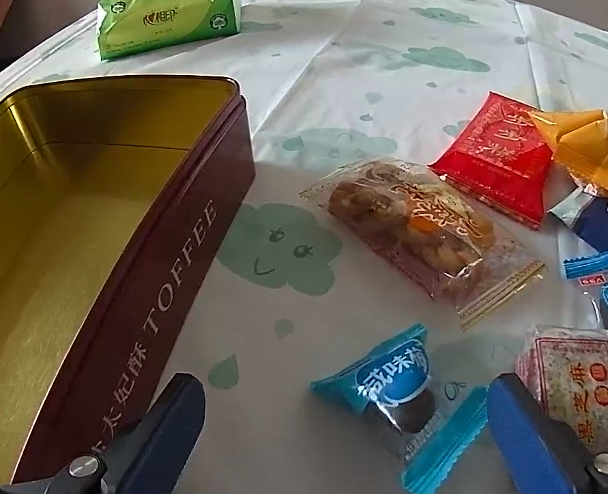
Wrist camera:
the green tissue pack located at column 166, row 15 camera range: 12.5 inches
the open maroon toffee tin located at column 160, row 295 z distance from camera: 5.5 inches
line length the open maroon toffee tin located at column 160, row 295 to the spot at pixel column 290, row 156: 4.4 inches
depth separation the orange packet located at column 596, row 151 to the red packet located at column 494, row 155: 1.4 inches
viewer distance to the spot at pixel column 523, row 427: 3.2 inches
depth at the blue-wrapped candy located at column 398, row 397: 4.4 inches
